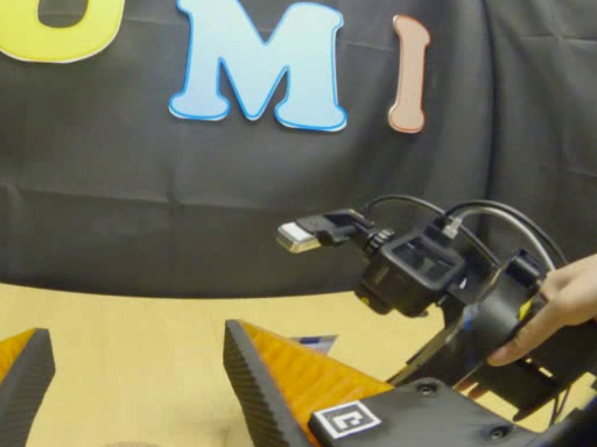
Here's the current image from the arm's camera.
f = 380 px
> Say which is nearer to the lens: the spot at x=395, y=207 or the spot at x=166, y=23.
The spot at x=166, y=23.
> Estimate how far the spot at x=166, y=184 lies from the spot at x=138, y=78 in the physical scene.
27.2 centimetres.
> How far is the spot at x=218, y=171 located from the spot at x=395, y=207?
53.8 centimetres.
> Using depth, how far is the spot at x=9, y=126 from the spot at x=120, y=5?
40.3 centimetres.
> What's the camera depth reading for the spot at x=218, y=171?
81.0 centimetres.
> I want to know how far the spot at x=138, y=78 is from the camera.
67.6 centimetres.
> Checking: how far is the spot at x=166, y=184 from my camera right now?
76.1 centimetres.
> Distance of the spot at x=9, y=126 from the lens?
55.5 centimetres.
